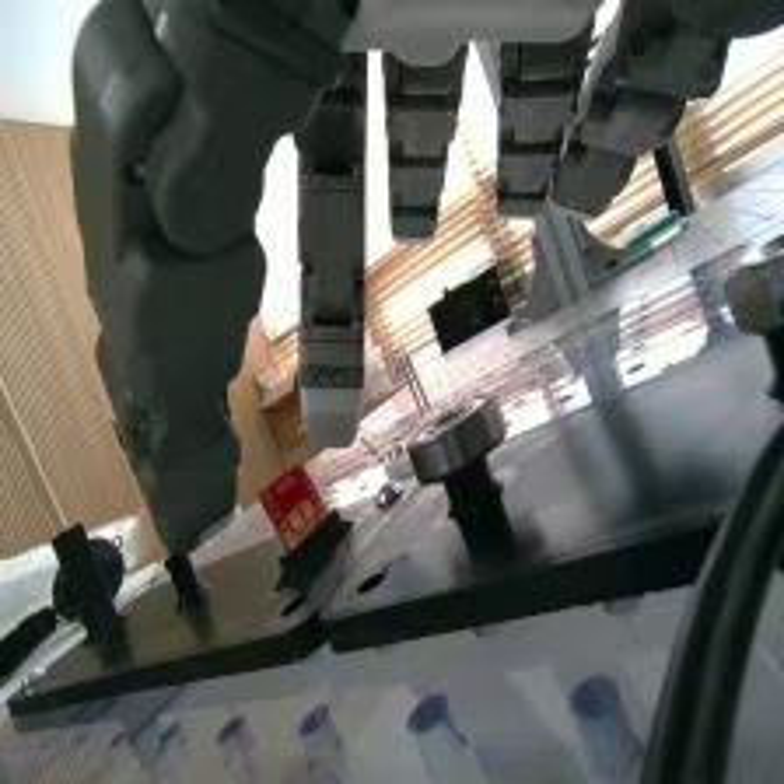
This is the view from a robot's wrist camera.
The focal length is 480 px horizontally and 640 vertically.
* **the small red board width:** 15mm.
